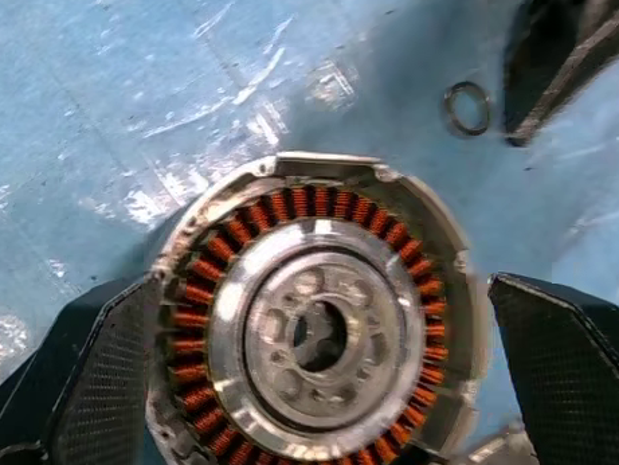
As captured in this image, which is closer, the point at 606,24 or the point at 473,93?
the point at 606,24

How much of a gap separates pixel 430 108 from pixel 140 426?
0.14 m

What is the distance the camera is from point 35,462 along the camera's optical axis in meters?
0.05

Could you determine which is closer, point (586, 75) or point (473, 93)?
point (586, 75)

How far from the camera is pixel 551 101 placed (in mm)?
127

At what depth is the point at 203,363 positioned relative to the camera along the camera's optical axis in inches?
4.58

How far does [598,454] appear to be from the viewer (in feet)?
0.24

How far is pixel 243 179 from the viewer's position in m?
0.12

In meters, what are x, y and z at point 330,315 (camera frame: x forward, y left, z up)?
(0.134, -0.005, -0.021)

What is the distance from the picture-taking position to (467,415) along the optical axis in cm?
14.1

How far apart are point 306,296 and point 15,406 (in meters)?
0.08

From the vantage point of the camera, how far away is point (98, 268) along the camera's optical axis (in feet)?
0.42

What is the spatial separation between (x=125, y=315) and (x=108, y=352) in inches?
0.40

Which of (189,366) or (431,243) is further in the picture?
(431,243)

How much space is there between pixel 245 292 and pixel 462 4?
0.435ft

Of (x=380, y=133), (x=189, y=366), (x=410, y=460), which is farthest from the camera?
(x=380, y=133)

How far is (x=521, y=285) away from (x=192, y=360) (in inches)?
2.70

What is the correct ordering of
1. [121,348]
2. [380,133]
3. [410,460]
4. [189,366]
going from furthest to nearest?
[380,133] > [410,460] > [189,366] > [121,348]

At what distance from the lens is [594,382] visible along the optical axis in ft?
0.24

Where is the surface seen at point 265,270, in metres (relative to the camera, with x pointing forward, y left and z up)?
(0.124, 0.011, -0.009)

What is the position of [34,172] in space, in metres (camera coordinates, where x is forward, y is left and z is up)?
(0.123, 0.066, 0.014)

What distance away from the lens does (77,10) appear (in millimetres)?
131

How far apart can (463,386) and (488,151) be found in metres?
0.09
